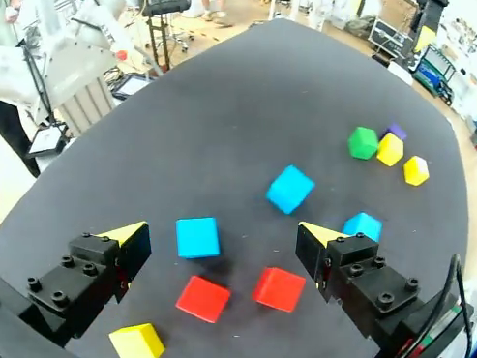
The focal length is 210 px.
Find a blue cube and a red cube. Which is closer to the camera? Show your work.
Blue cube: at (292, 187), depth ~ 17.7 cm
Red cube: at (279, 286), depth ~ 12.7 cm
Comparison: 12.7 < 17.7
Answer: red cube
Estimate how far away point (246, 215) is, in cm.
19.0
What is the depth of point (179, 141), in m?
0.233
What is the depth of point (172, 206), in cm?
18.9
